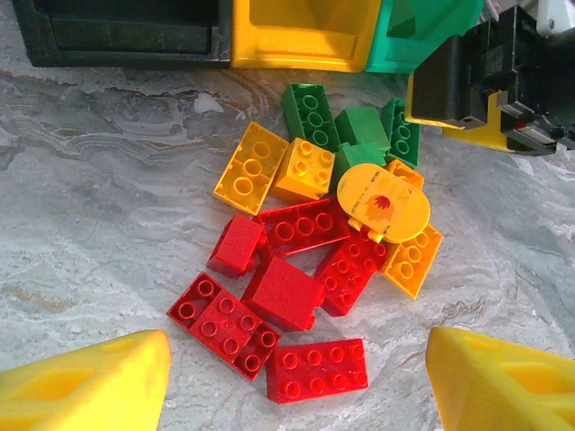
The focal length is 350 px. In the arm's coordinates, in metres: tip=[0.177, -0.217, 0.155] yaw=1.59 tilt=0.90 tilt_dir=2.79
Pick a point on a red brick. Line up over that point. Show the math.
Red brick: pixel (316, 370)
Spot straight below the gripper: (200, 351)
Offset right in the picture: about 0.069 m
Offset up in the picture: about -0.011 m
Picture right, in the arm's axes = (cos(yaw), sin(yaw)) = (cos(1.59), sin(1.59)) = (-0.019, 1.000)
Picture up, in the arm's axes = (-sin(yaw), cos(yaw)) = (-1.000, -0.019)
Move = offset right * picture right + offset up * picture up = 0.069 * (-0.019, 1.000) + (-0.011) * (-1.000, -0.019) = (0.010, 0.069) m
Goal = tip + move = (0.177, -0.217) + (0.010, 0.069) = (0.187, -0.148) m
Distance to move = sqrt(0.010^2 + 0.069^2) = 0.070 m
Lined up before moving (within 0.02 m)? 0.070 >= 0.02, so no
